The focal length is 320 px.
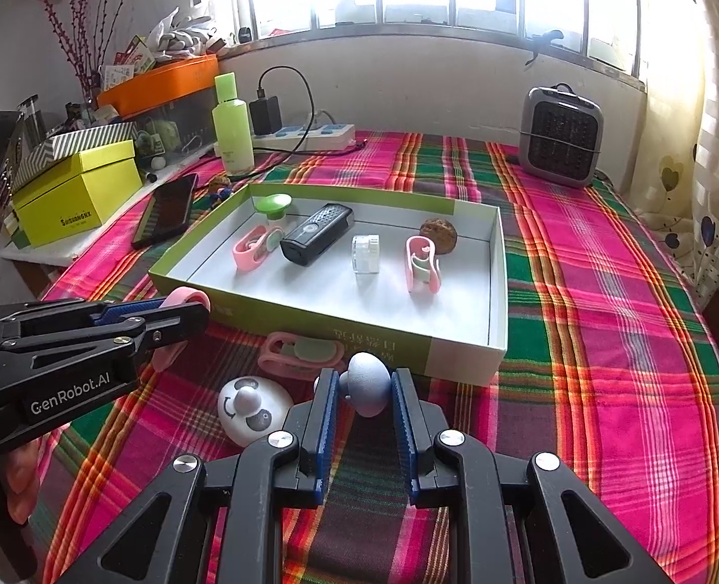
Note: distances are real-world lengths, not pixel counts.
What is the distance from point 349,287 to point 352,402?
11.8cm

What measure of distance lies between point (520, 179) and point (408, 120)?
12.20 inches

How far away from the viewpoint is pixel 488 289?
21.5 centimetres

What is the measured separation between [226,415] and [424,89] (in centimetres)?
63.5

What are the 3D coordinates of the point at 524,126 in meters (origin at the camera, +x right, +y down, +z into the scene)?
(0.227, -0.231, 0.349)

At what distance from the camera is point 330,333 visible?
16.7 centimetres

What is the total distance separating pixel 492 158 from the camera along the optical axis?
425 millimetres

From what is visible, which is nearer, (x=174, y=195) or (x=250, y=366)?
(x=250, y=366)

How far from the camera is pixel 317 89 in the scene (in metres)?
0.568

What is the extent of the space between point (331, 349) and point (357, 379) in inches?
1.95

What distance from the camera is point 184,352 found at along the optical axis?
0.191 m

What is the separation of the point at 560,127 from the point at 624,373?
32.9 centimetres

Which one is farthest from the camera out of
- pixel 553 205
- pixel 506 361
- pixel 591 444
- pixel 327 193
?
pixel 553 205

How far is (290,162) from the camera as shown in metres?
0.435

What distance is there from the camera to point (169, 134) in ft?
1.630

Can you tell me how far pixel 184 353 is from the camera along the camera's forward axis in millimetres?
191

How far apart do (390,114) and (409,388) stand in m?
0.621

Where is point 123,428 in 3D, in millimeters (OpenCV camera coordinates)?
(-152, 87, 146)

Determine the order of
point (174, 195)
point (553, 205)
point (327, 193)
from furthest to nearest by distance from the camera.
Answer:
point (174, 195)
point (553, 205)
point (327, 193)

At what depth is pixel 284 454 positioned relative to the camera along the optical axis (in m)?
0.071

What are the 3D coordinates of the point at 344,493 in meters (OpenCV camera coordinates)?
(-0.007, 0.094, 0.126)

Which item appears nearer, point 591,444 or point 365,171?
point 591,444

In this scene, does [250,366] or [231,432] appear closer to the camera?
[231,432]
